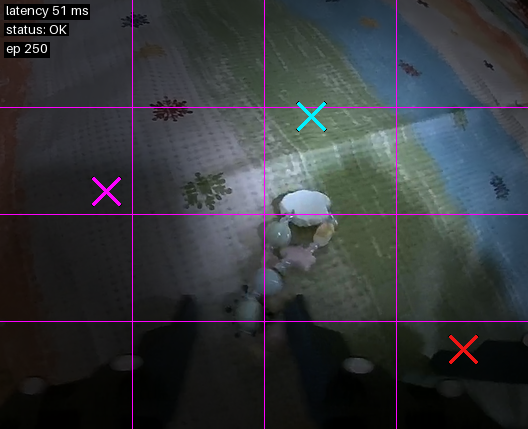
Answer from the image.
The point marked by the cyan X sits 17.6 cm from the camera.
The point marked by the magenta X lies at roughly 13.5 cm from the camera.
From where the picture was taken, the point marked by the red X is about 12.6 cm away.
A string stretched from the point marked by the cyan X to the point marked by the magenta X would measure 11.7 cm.
